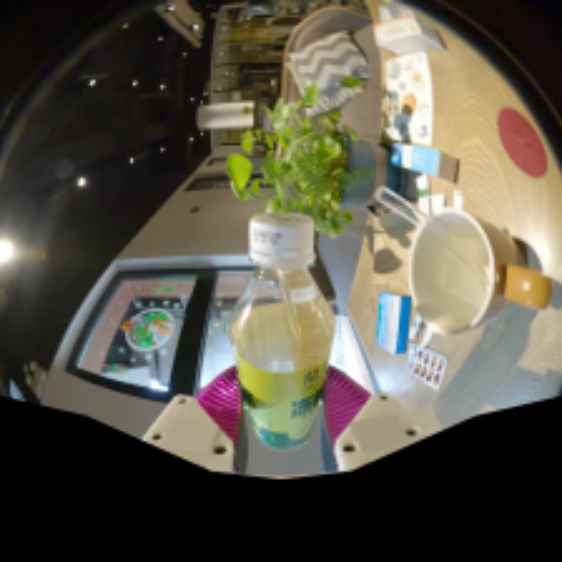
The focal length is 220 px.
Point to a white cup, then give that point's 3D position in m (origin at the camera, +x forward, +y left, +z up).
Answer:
(452, 262), at (0.146, -0.148, 0.015)

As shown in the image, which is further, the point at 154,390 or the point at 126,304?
the point at 126,304

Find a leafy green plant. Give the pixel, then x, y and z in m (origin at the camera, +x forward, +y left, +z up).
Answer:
(302, 156), at (0.277, -0.028, 0.175)

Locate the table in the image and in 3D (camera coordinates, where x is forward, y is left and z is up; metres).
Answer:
(214,239), at (1.946, 0.630, 0.373)

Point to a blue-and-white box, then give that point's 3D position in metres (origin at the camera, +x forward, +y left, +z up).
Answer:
(402, 322), at (0.323, -0.201, -0.071)

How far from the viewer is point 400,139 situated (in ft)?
0.96

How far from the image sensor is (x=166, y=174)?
2949 mm

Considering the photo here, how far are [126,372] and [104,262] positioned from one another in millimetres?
1295

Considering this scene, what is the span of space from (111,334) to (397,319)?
160.7cm

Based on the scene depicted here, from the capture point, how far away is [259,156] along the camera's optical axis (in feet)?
15.80

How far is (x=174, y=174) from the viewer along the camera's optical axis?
3216mm

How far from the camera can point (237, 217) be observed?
238.8cm

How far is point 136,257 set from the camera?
5.590 feet

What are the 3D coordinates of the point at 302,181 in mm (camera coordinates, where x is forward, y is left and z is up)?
(303, -30, 146)

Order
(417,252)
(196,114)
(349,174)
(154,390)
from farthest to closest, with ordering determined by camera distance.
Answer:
(196,114), (154,390), (349,174), (417,252)

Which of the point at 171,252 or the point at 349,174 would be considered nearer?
the point at 349,174

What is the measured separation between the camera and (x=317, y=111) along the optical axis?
0.92 m

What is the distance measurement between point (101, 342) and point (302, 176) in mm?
1575

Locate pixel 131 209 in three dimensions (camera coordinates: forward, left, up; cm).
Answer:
(209.9, 183.8, 85.7)

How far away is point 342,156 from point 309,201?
8.8 centimetres

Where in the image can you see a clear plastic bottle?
(282, 337)

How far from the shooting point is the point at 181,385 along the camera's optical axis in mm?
945
